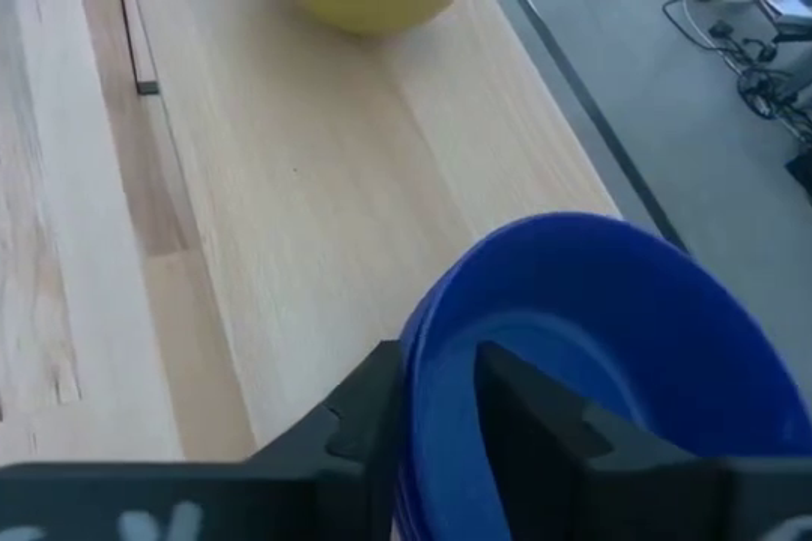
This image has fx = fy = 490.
From the hand's current position, the glossy blue mini bowl @ (615, 346) is to the right.
As far as I can tell, the glossy blue mini bowl @ (615, 346) is 151 mm from the camera.
